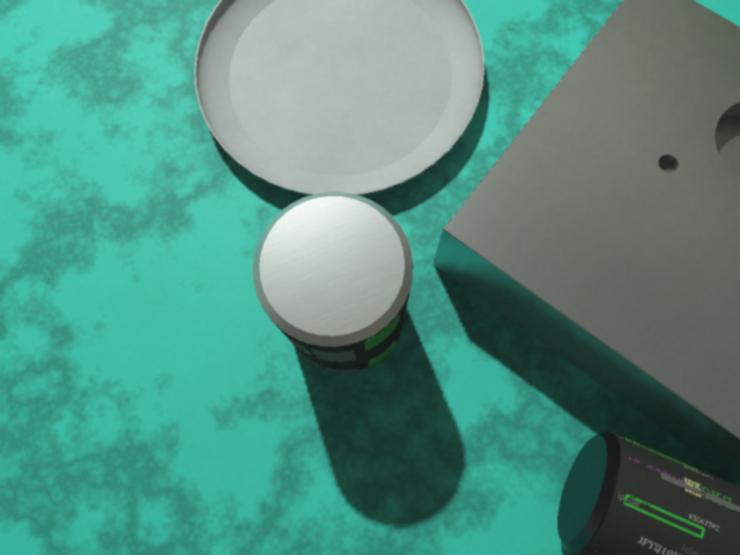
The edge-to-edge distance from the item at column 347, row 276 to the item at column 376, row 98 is 36mm.
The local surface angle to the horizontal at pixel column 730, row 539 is 7°.
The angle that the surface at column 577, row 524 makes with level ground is 90°.
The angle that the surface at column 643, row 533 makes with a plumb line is 72°.
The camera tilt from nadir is 15°.
